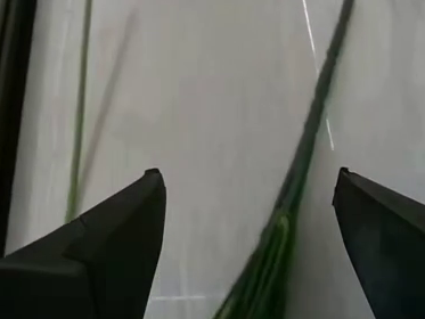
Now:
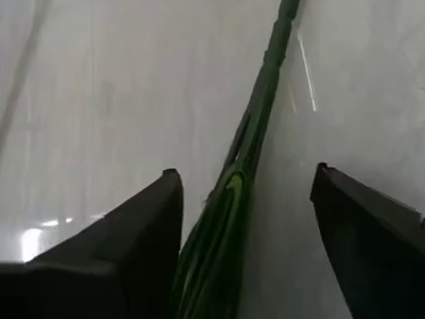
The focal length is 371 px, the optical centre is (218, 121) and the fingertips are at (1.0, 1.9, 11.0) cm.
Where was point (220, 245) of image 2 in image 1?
[270, 277]
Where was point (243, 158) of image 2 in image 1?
[289, 204]
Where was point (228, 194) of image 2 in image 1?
[278, 231]
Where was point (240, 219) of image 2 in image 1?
[286, 253]
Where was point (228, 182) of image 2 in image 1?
[278, 221]
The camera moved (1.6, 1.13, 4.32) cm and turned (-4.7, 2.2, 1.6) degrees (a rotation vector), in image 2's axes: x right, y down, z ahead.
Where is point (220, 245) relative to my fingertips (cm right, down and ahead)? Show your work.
Match in image 1: (270, 277)
Lens distortion: small
Corrected for the turn = (270, 277) rotated by (4.7, -2.2, -1.6) degrees = (258, 240)
Shift in x = 258 - 220 = 38 px
Pixels from centre = 258 - 218 = 40 px
Depth = (focal length × move right - pixels from centre × move ahead) / shift = (371 × 1.6 - 40 × 4.32) / 38 = (593.6 - 172.8) / 38 = 420.8 / 38 = 11.1 cm
Right of the camera = (x - centre x) × depth / focal length = (220 - 218) × 11.1 / 371 = 0.1 cm
Down from the camera = (y - centre y) × depth / focal length = (245 - 121) × 11.1 / 371 = 3.7 cm
From the fingertips = (right, down, depth) - fingertips = (0.1, 3.7, 11.1) - (1.0, 1.9, 11.0) = (-0.9, 1.8, 0.1) cm
Would closing now pinch that exact spot? maybe
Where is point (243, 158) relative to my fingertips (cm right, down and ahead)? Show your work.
Match in image 1: (289, 204)
Lens distortion: small
Corrected for the turn = (289, 204) rotated by (4.7, -2.2, -1.6) degrees = (275, 170)
Shift in x = 275 - 243 = 32 px
Pixels from centre = 275 - 218 = 57 px
Depth = (focal length × move right - pixels from centre × move ahead) / shift = (371 × 1.6 - 57 × 4.32) / 32 = (593.6 - 246.24) / 32 = 347.36 / 32 = 10.9 cm
Right of the camera = (x - centre x) × depth / focal length = (243 - 218) × 10.9 / 371 = 0.7 cm
Down from the camera = (y - centre y) × depth / focal length = (158 - 121) × 10.9 / 371 = 1.1 cm
From the fingertips = (right, down, depth) - fingertips = (0.7, 1.1, 10.9) - (1.0, 1.9, 11.0) = (-0.3, -0.8, -0.1) cm
Would closing now pinch that exact spot? yes
